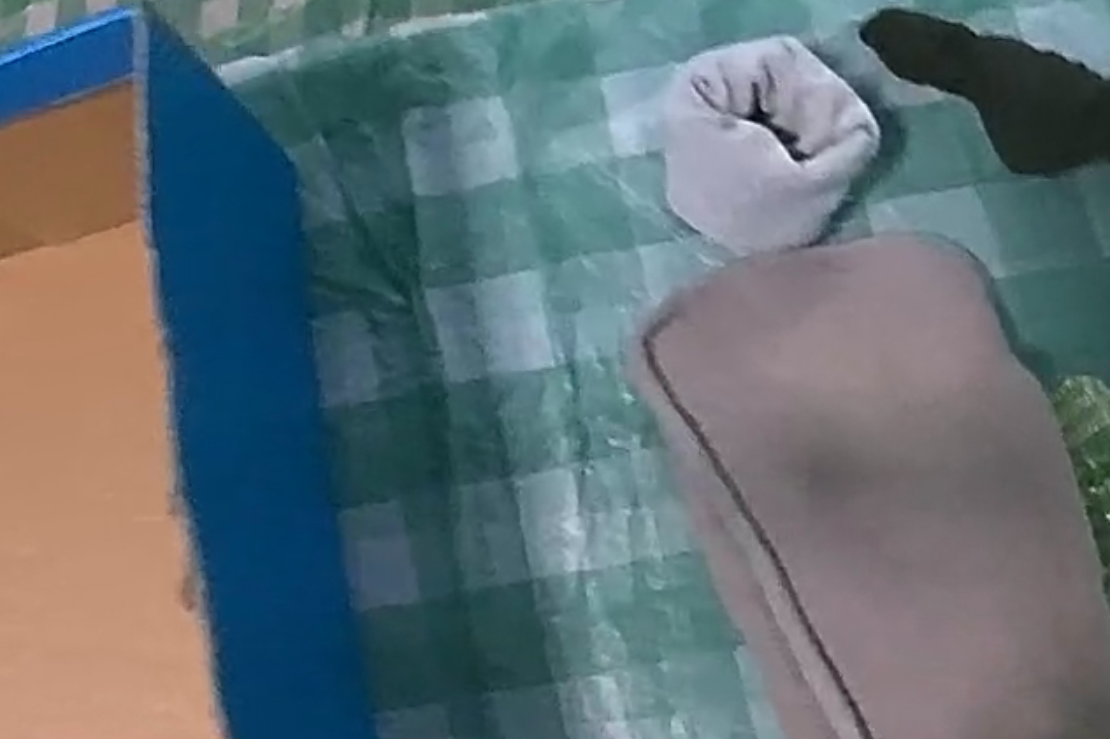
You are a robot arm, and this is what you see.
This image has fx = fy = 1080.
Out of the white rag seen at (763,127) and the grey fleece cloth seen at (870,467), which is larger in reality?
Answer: The grey fleece cloth.
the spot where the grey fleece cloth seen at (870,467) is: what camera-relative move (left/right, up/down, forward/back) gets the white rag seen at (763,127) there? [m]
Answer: Right by 0.025 metres, down by 0.096 metres, back by 0.022 metres.
